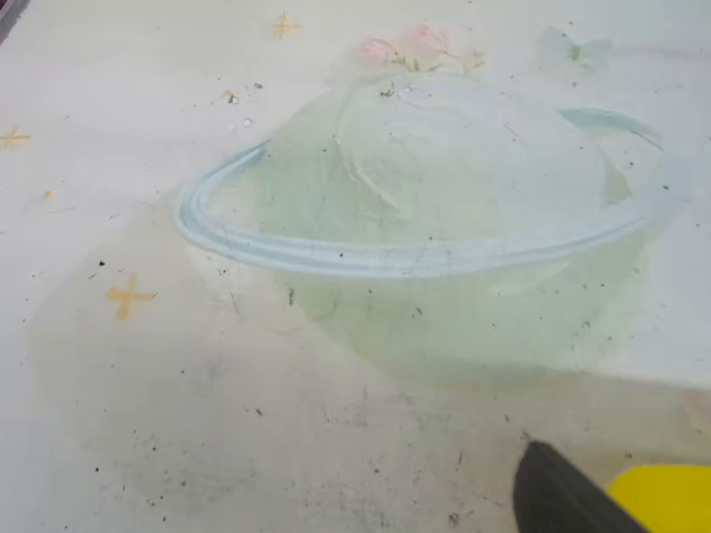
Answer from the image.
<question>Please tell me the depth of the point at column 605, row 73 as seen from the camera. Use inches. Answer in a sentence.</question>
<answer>In camera coordinates, the point at column 605, row 73 has a depth of 15.0in.</answer>
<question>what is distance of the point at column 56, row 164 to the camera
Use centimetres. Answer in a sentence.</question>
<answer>In camera coordinates, the point at column 56, row 164 has a depth of 30.0cm.</answer>
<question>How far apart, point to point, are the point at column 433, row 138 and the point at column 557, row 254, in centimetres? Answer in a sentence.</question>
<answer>A straight line from the point at column 433, row 138 to the point at column 557, row 254 would be 8.7cm long.</answer>
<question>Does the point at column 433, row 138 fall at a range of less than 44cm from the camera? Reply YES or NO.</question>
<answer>YES</answer>
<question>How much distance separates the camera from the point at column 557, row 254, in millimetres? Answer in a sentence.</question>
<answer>The estimated depth of the point at column 557, row 254 from the camera is 307mm.</answer>
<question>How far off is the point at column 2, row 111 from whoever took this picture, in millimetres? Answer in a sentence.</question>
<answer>Seen from the camera, the point at column 2, row 111 lies at a depth of 317mm.</answer>
